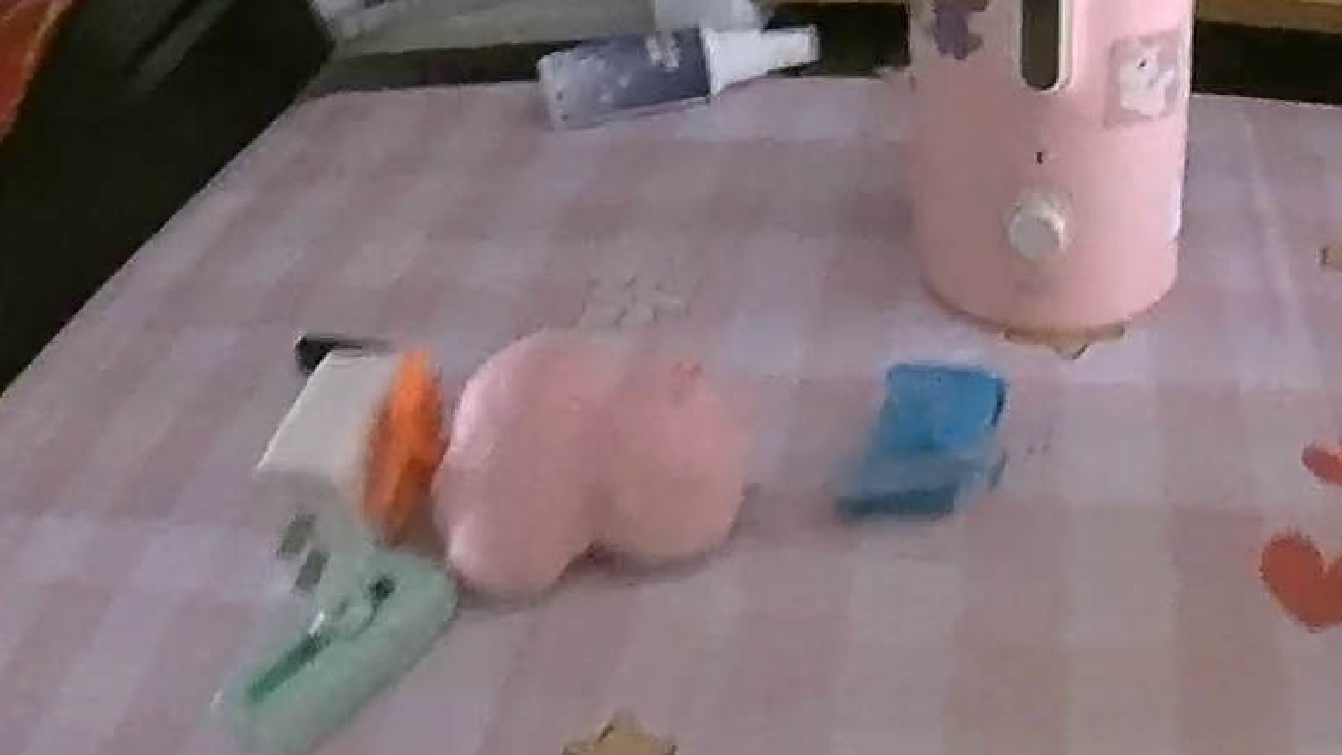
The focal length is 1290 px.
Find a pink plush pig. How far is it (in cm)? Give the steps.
Pixel: (584, 445)
Edge pixels: (434, 487), (743, 417)
Span in pixels = √((743 - 434)² + (487 - 417)²) = 317 px
Physical span ≈ 8.0 cm
Distance = focal length · physical span / span in pixels = 1290 · 8.0 / 317 = 32.6 cm
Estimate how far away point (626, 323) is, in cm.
41.7
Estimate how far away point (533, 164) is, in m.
0.511
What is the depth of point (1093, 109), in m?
0.345
